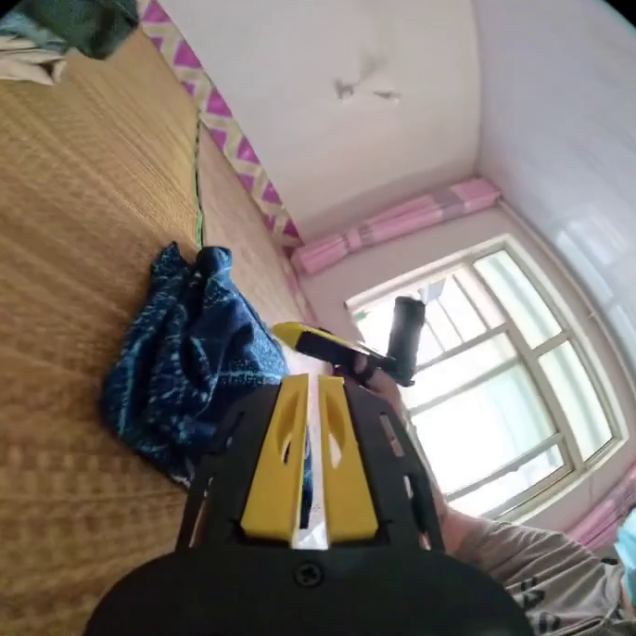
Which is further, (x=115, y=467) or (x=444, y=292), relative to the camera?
(x=444, y=292)

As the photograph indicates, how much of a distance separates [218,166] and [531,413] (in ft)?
9.801

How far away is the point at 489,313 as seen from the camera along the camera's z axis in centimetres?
227.0

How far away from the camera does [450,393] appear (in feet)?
6.757

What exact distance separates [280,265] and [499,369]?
2.078 m

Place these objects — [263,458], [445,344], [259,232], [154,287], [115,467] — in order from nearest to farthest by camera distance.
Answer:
[263,458] → [115,467] → [154,287] → [259,232] → [445,344]

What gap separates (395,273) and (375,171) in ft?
3.505

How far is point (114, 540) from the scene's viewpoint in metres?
0.092

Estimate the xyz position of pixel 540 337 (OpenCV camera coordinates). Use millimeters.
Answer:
(2204, 65, 2042)

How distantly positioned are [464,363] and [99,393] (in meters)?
2.506

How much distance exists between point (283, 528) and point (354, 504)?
0.021m

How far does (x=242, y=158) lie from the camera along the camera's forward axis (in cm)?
192.1

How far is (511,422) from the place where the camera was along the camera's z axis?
178.8cm

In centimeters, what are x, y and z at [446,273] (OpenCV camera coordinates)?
(132.7, -50.3, 256.5)

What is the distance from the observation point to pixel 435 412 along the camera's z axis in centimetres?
203.1

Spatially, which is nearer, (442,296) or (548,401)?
(548,401)

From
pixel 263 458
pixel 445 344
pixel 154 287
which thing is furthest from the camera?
pixel 445 344

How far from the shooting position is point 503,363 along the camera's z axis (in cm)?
202.7

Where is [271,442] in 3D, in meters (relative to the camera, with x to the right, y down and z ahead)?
(-0.016, 0.041, 0.079)

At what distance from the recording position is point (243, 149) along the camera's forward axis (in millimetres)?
1875

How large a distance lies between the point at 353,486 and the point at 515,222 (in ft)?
11.531

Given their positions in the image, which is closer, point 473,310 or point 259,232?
point 259,232

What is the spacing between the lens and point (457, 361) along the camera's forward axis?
2.159 metres
